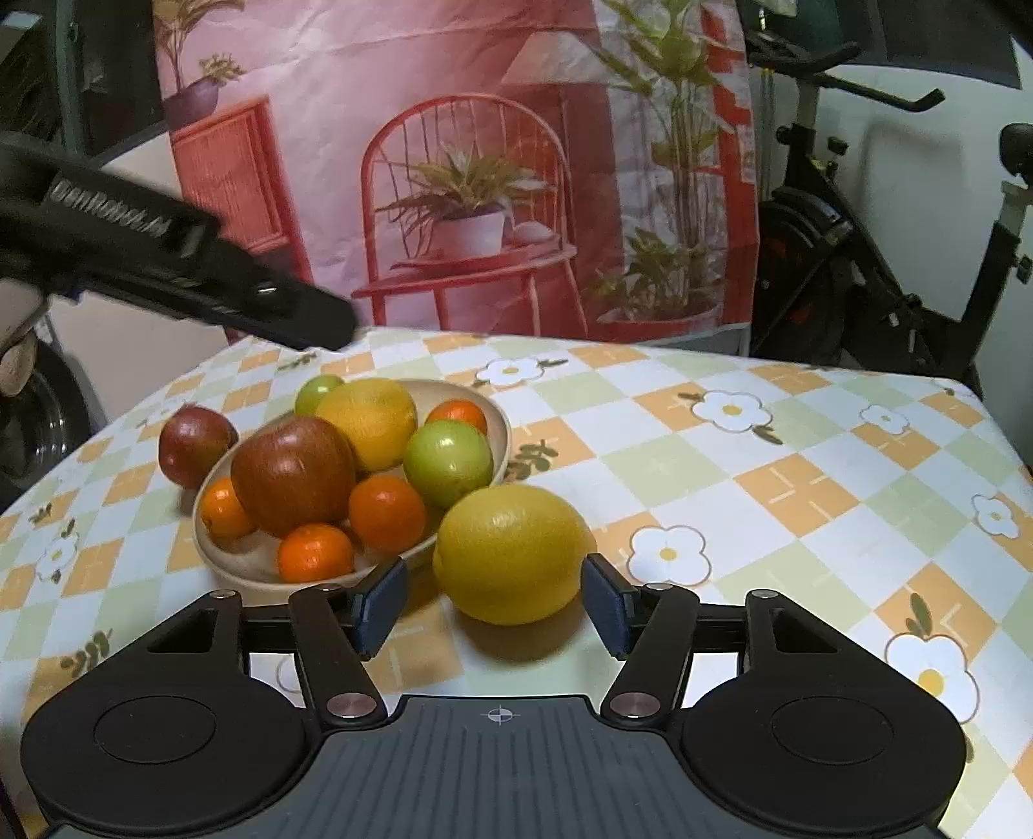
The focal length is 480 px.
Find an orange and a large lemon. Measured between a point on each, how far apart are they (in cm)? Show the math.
Orange: at (385, 508), depth ≈ 22.0 cm
Large lemon: at (511, 548), depth ≈ 16.8 cm
Difference across the image ≈ 5.7 cm
Depth difference = 22.0 − 16.8 = 5.2 cm
Distance = √(difference across the image² + depth difference²) = √(5.7² + 5.2²) = 7.7 cm
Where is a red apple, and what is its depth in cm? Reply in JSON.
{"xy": [199, 435], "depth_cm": 28.7}
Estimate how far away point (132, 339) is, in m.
1.036
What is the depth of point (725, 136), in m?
0.847
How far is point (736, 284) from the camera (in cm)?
106.2
